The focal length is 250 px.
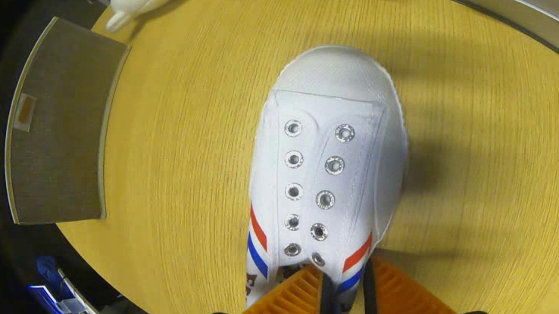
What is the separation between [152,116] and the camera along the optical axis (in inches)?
9.70

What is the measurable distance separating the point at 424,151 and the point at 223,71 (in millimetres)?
190

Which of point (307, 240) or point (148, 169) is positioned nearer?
point (307, 240)

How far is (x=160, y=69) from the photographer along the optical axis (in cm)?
25.5

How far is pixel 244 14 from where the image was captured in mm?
222

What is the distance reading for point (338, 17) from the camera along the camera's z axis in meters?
0.186

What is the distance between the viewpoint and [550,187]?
106 millimetres

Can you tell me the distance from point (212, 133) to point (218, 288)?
0.527 ft

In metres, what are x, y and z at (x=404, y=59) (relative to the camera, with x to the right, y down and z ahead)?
(0.092, -0.090, 0.162)

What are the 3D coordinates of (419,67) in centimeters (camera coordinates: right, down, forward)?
(10.2, -8.1, 15.7)

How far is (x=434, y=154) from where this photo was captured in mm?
148

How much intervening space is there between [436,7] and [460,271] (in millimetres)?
265

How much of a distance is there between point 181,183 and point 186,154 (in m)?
0.030

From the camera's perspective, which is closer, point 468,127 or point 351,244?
point 351,244

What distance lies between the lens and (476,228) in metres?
0.130

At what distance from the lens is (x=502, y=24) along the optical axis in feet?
0.416

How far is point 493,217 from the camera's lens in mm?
126

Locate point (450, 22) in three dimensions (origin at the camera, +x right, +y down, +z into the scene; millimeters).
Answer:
(138, -142, 149)

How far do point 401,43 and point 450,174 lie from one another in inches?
4.99

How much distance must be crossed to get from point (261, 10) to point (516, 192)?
0.302 m

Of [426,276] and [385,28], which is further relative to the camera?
[385,28]
